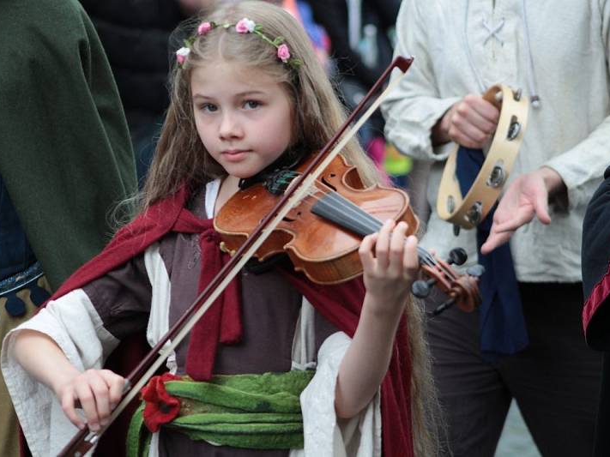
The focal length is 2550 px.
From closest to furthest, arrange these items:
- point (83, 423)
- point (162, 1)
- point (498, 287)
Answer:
point (83, 423), point (498, 287), point (162, 1)

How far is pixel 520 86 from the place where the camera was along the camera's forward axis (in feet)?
22.0

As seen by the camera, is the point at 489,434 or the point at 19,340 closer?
the point at 19,340

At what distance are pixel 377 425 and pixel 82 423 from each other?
0.64 meters

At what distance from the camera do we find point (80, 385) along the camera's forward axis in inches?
196

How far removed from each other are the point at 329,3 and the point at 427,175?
7907mm

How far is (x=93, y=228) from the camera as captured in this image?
6.79 m

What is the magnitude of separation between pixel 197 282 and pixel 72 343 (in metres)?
0.31

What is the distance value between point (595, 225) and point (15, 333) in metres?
1.28

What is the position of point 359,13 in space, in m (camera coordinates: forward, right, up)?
(16.31, 0.35, 1.38)

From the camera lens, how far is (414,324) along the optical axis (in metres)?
5.84

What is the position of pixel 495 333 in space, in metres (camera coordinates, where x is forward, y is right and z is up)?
(6.55, 0.49, -0.27)

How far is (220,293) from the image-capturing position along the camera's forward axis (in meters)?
5.52

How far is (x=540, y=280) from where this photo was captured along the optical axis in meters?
6.59

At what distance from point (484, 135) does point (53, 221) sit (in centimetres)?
113

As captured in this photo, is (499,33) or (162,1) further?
(162,1)

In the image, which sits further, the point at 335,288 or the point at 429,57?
the point at 429,57

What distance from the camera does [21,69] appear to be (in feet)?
21.4

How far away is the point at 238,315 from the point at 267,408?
8.7 inches

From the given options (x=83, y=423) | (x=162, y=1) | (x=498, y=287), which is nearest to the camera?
(x=83, y=423)

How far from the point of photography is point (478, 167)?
662cm

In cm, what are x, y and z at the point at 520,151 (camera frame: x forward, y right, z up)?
(673, 57, 20)

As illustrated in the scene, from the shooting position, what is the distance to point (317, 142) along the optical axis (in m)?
5.70
